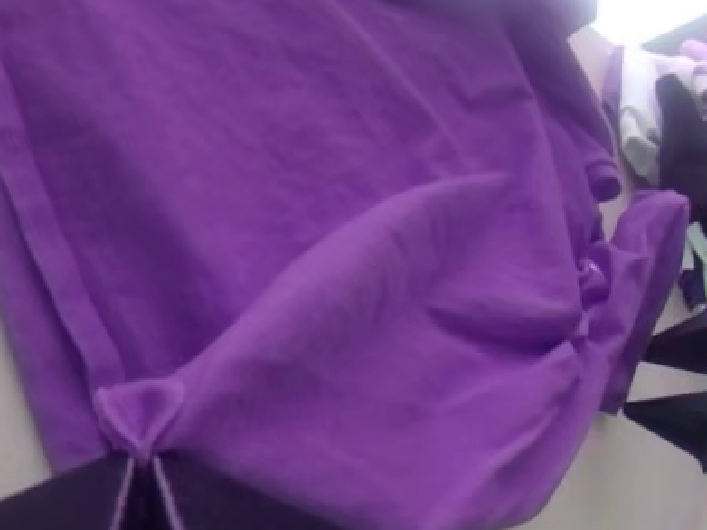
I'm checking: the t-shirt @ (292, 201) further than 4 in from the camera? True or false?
true
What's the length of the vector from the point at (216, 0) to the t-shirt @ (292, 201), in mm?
101 mm
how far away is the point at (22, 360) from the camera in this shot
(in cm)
17.3 cm
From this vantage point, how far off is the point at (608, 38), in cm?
78.4 cm
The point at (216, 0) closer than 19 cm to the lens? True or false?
false
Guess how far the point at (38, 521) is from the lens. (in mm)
59 mm
